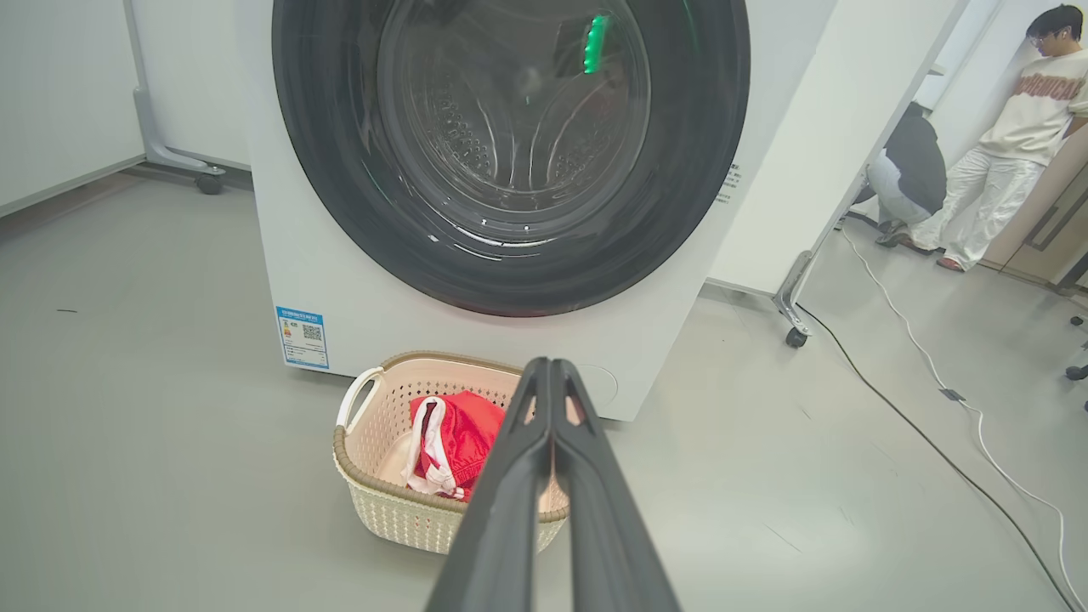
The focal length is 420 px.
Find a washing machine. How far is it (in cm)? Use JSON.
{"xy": [496, 137], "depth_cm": 49.5}
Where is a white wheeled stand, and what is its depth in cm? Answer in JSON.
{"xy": [160, 155], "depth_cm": 94.1}
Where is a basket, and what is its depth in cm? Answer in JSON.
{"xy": [410, 517], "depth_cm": 38.6}
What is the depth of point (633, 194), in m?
0.476
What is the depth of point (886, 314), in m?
1.480
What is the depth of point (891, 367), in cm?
114.0
